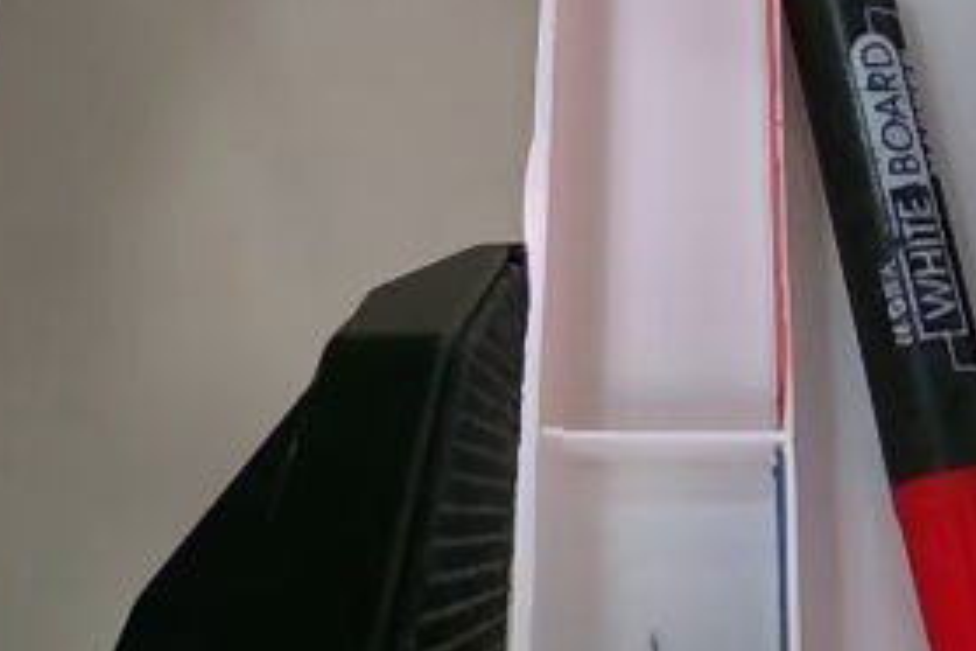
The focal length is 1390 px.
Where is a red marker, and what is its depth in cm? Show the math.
Location: (960, 488)
Edge pixels: (859, 332), (971, 306)
Size in pixels = √((971 - 859)² + (332 - 306)²) = 115 px
Physical size ≈ 1.7 cm
Distance from the camera = focal length · physical size / size in pixels = 1390 · 1.7 / 115 = 20.5 cm
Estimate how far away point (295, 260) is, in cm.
22.5
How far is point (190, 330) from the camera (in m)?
0.221
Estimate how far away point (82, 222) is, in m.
0.229
